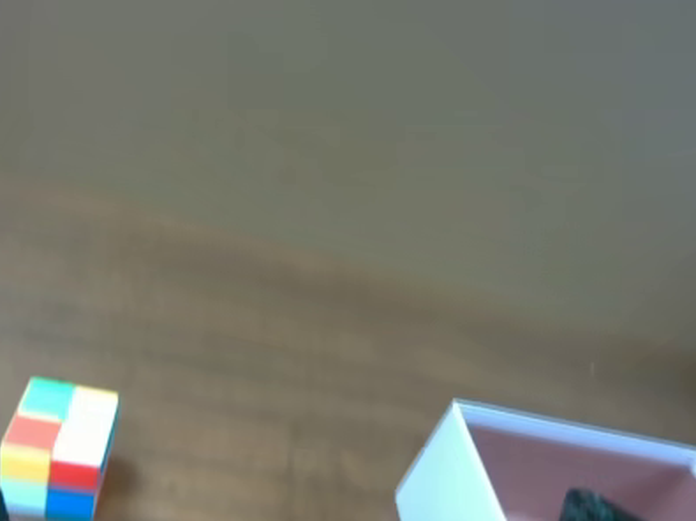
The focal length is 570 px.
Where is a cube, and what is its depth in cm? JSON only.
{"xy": [59, 437], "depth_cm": 28.8}
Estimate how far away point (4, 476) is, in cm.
28.4
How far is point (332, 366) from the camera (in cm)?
49.0
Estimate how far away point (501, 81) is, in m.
0.541
